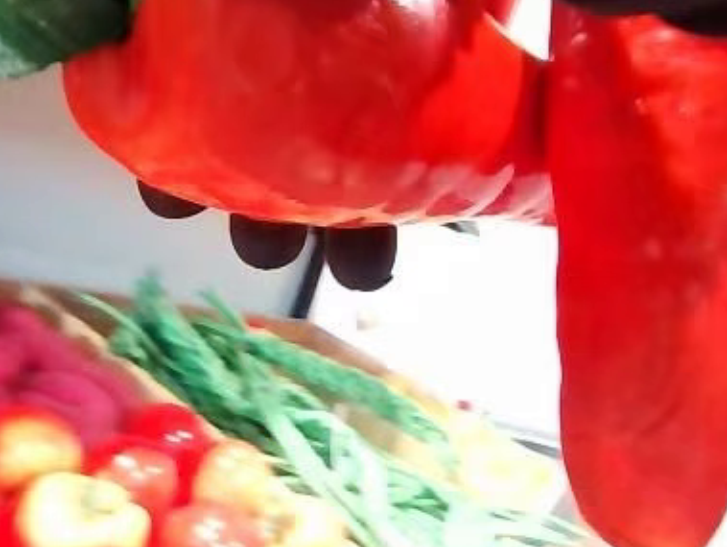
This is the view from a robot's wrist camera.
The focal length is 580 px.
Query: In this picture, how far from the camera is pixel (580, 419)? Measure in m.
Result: 0.099
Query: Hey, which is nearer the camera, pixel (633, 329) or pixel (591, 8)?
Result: pixel (591, 8)
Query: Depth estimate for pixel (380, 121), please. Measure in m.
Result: 0.073
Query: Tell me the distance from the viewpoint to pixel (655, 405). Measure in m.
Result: 0.090
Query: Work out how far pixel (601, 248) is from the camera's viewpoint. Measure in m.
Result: 0.087
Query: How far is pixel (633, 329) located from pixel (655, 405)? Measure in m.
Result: 0.013
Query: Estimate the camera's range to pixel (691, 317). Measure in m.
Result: 0.084
